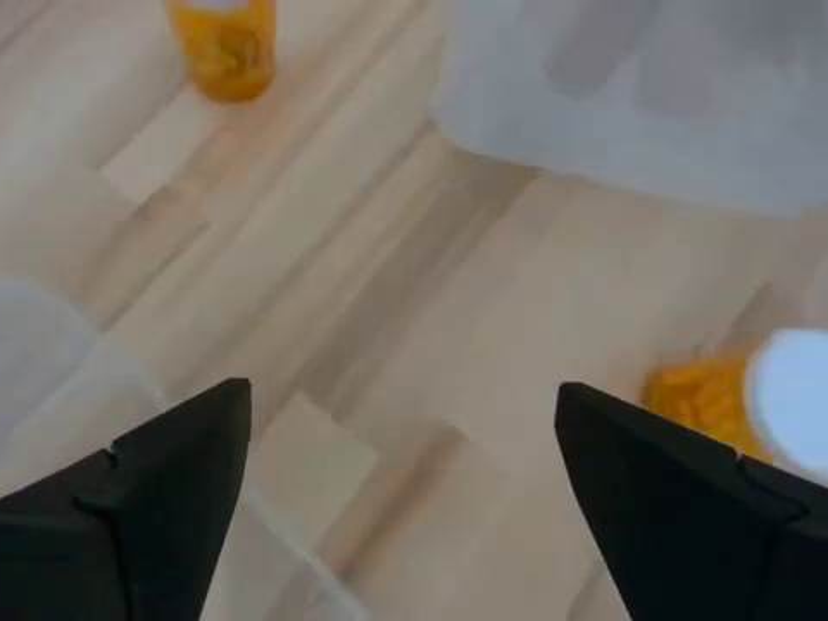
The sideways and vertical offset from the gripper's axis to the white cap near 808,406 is 0.123 meters right and 0.027 meters down.
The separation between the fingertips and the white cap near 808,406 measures 0.135 meters.
